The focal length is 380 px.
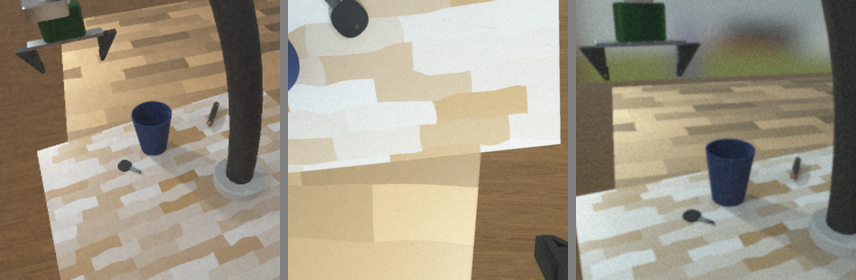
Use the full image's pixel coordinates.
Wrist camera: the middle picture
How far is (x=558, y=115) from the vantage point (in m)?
0.319

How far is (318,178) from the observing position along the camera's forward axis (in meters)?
0.337

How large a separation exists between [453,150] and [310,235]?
0.156m

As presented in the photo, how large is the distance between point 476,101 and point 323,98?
0.126 m

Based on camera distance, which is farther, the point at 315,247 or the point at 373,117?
the point at 315,247

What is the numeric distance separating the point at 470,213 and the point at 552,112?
114 mm

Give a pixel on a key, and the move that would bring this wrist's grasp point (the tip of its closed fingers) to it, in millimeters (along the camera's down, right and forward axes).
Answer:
(348, 17), offset (-131, -51, 161)

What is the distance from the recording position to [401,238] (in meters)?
0.355

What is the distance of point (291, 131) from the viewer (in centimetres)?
32.4

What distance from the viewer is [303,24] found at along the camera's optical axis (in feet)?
0.976

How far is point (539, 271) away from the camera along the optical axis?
143.9 centimetres

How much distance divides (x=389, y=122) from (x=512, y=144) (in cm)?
10.6

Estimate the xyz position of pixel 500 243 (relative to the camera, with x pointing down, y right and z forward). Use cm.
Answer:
(37.8, 26.6, 140.3)

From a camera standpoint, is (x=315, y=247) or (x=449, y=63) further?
(x=315, y=247)

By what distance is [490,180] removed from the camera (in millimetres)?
1328

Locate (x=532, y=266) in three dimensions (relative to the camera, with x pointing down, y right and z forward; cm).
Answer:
(47.3, 39.2, 143.2)

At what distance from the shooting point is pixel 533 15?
0.296 metres
